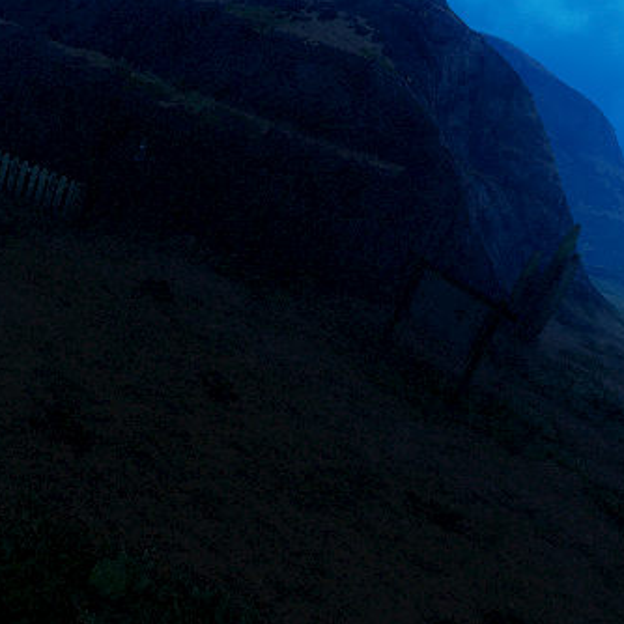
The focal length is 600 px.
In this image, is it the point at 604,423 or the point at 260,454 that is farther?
the point at 604,423

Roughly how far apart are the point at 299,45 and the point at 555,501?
52.9 feet

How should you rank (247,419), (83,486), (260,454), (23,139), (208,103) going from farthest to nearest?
(208,103)
(23,139)
(247,419)
(260,454)
(83,486)

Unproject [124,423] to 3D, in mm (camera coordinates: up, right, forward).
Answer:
(-1304, -2234, 6899)

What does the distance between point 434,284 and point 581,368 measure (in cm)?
989

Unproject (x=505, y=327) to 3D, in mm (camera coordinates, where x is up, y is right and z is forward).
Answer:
(-468, 6398, 21452)

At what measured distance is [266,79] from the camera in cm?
1912

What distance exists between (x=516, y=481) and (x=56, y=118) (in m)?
13.9

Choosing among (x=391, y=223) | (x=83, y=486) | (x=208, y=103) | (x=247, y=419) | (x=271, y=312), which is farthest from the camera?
(x=391, y=223)

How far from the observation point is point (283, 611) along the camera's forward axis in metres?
5.36

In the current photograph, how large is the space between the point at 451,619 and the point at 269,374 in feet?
15.6

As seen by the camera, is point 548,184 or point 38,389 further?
point 548,184

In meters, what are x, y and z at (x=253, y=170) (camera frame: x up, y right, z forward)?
(3.85, -1.64, 15.98)

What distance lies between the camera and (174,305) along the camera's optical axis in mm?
11276

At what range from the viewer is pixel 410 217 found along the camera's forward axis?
746 inches

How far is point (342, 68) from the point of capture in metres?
20.3

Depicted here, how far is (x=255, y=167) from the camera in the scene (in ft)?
52.6

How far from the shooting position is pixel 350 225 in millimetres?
17549

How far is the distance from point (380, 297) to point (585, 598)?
35.9 feet

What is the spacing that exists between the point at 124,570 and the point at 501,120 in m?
36.7

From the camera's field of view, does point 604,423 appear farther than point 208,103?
No

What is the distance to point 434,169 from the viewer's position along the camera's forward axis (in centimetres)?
1989

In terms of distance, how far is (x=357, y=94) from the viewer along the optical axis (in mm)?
20080
